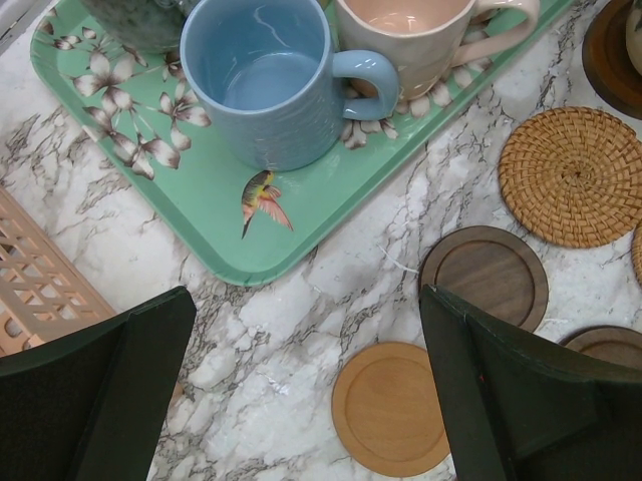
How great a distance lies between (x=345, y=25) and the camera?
0.762 feet

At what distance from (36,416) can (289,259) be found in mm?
226

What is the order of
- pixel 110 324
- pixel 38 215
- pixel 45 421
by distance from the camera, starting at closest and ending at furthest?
pixel 45 421 < pixel 110 324 < pixel 38 215

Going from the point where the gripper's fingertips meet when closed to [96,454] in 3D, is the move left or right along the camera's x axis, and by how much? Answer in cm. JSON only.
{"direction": "left", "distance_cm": 4.3}

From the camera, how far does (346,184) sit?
30.1 cm

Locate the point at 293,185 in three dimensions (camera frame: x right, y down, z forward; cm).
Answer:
(-2.4, -4.6, 30.5)

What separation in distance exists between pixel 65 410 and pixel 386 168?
0.254 metres

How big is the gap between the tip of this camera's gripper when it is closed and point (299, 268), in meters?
0.150

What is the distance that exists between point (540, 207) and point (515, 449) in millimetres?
246

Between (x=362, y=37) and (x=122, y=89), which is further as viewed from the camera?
(x=122, y=89)

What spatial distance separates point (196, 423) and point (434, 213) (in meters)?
0.236

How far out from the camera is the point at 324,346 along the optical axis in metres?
0.288

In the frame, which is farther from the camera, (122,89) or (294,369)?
(122,89)

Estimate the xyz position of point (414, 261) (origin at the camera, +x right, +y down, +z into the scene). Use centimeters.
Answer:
(6.7, 1.1, 29.1)

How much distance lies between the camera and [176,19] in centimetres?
28.3

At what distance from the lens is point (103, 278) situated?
1.022 feet

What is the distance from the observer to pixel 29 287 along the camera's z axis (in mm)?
250

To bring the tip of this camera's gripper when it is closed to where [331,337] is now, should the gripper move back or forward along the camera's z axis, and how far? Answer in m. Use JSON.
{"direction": "forward", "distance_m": 0.139}

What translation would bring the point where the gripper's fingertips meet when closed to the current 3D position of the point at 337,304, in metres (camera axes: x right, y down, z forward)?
(0.017, 0.025, 0.143)

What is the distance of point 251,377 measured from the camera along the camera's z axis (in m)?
0.289

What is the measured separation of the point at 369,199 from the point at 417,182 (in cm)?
3.9

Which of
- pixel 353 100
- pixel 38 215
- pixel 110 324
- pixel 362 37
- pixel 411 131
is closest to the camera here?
pixel 110 324

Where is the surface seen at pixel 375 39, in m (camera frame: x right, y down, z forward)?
(0.029, -0.118, 0.223)

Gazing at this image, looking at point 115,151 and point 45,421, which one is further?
point 115,151

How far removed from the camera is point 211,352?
295 millimetres

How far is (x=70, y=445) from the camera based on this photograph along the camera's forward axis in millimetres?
77

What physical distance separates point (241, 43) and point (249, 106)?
47 millimetres
